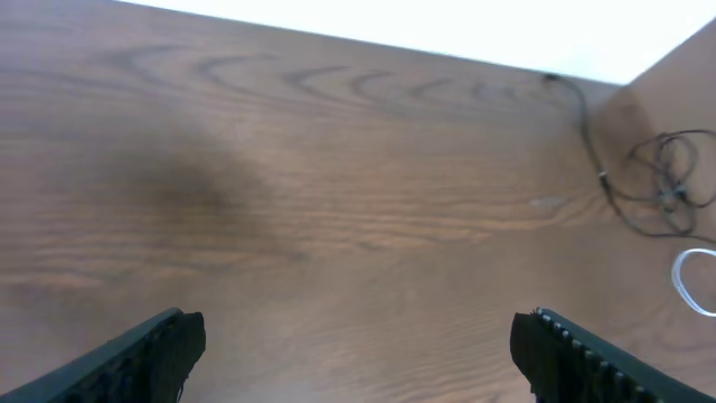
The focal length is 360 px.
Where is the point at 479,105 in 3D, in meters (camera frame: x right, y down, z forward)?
(0.205, -0.167, 0.629)

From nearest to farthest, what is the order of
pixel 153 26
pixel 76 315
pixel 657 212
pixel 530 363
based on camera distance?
pixel 530 363, pixel 76 315, pixel 153 26, pixel 657 212

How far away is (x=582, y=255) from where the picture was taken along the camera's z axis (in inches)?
21.86

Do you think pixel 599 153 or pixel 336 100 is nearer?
pixel 336 100

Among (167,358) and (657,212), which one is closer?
(167,358)

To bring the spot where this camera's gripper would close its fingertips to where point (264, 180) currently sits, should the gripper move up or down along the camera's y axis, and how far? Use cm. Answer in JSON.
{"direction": "up", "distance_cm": 5.7}

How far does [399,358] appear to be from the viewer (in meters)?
0.371

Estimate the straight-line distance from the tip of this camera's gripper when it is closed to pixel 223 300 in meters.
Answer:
0.273

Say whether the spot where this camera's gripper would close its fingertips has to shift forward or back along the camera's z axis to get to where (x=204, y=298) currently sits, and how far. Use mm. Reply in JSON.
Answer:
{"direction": "forward", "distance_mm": 231}

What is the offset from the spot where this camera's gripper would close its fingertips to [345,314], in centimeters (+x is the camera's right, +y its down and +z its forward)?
(-1.5, 8.0, 27.5)

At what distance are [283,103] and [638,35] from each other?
30.51 inches

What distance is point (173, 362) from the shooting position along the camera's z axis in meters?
0.092

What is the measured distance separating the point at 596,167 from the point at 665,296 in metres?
0.246

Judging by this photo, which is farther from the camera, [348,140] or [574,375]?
[348,140]

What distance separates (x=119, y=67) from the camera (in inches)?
15.59

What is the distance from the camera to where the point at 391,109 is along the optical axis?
537mm

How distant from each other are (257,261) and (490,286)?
28.9 cm

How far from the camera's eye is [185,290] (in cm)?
32.3

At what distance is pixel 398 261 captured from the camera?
42.4 centimetres

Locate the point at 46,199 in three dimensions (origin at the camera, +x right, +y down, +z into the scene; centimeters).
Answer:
(-27.3, -0.2, 31.3)

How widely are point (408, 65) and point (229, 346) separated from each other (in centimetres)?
49.4

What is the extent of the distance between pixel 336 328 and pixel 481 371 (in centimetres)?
17.5

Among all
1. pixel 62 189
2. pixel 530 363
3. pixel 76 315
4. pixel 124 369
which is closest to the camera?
pixel 124 369

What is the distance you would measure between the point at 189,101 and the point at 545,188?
53.9cm

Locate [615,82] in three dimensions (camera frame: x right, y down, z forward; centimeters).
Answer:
(63.6, -29.8, 89.7)

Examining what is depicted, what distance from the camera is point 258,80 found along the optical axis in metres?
0.465

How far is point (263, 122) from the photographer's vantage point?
1.436 feet
